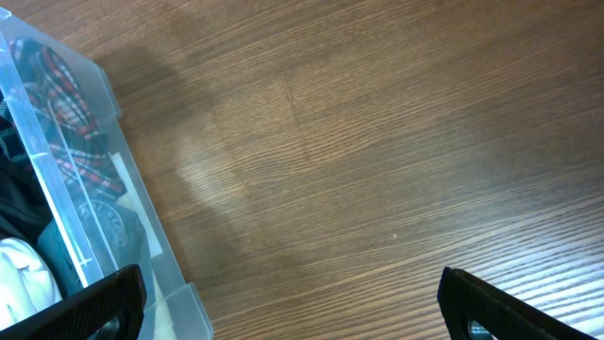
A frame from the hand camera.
(1) Tell me the along-axis distance from the gripper's tips to the black garment near column 25, row 216. I need it in inches.
Solution: 5.0 inches
(2) Need to know: does aligning with the black garment near column 25, row 216 require a leftward move of the jaws? Return a boolean.
Solution: True
